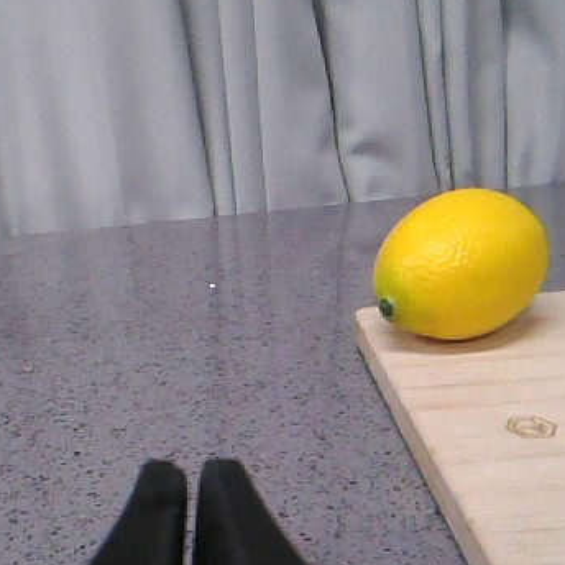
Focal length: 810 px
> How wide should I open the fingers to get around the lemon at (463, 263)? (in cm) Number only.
7.6
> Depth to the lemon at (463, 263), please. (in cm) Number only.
35.0
